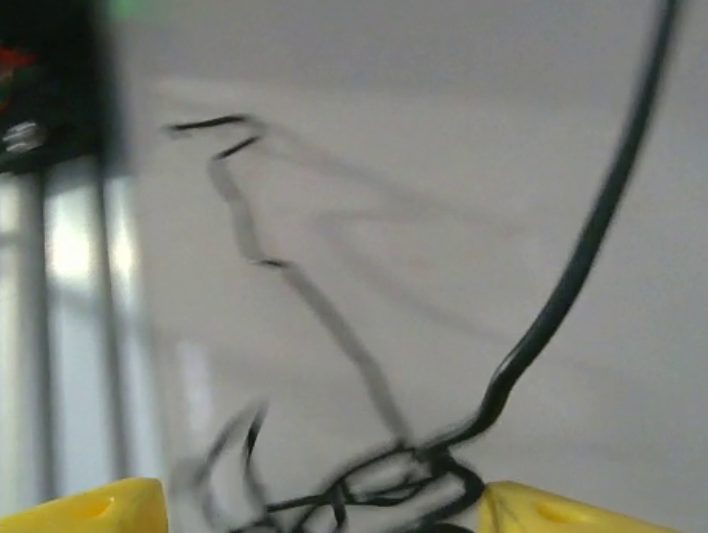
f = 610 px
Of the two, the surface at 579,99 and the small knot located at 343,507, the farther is the surface at 579,99.
